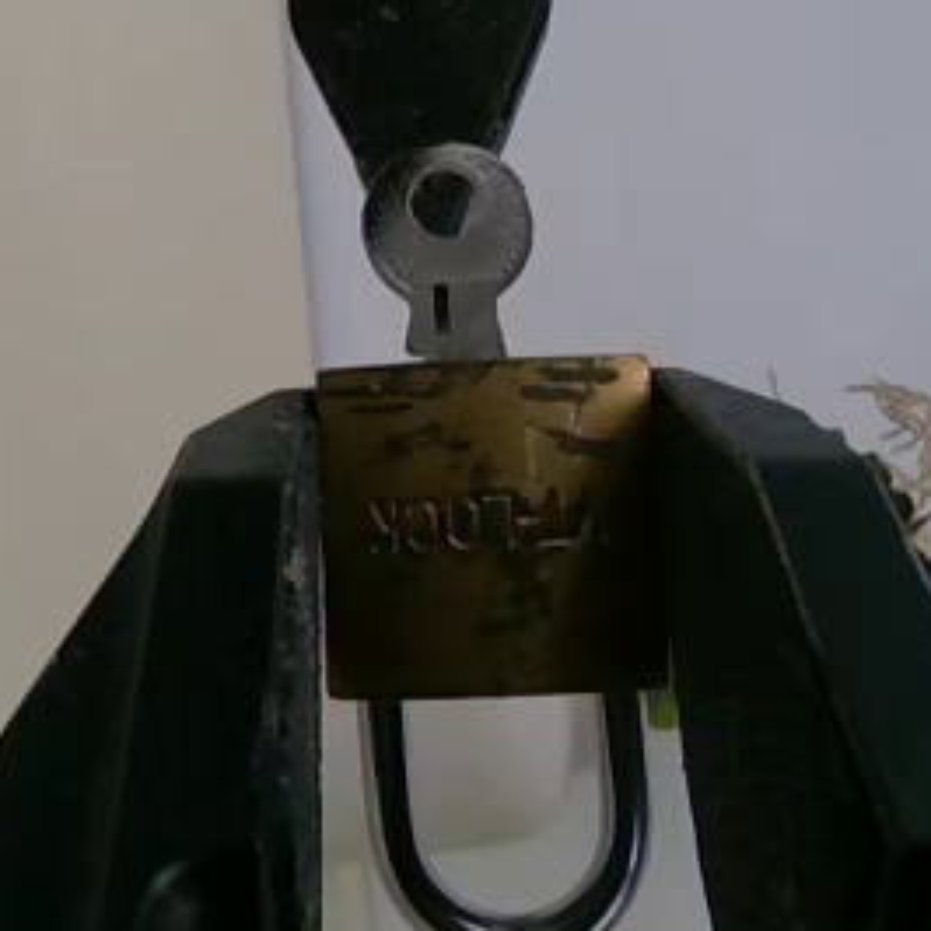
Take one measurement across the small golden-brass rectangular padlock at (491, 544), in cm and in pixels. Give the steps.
Real size: about 2.3 cm
Edges: (485, 361), (497, 693)
Apparent size = sqrt((497 - 485)^2 + (693 - 361)^2) = 332 px
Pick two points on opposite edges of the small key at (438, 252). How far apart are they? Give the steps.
Real size: about 1.2 cm
Edges: (369, 252), (526, 252)
Apparent size = 526 - 369 = 157 px
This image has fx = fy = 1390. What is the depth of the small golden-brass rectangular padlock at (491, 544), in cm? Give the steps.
Distance = focal length * real size / apparent size = 1390 * 2.3 / 332 = 9.6 cm
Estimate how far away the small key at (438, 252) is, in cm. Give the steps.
Distance = focal length * real size / apparent size = 1390 * 1.2 / 157 = 10.6 cm
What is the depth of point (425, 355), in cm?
10.8
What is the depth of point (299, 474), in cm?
8.4
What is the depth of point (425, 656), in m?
0.095
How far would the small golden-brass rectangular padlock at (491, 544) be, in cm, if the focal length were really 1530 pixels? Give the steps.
Distance = focal length * real size / apparent size = 1530 * 2.3 / 332 = 10.6 cm
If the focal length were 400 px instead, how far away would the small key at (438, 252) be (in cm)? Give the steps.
Distance = focal length * real size / apparent size = 400 * 1.2 / 157 = 3.1 cm
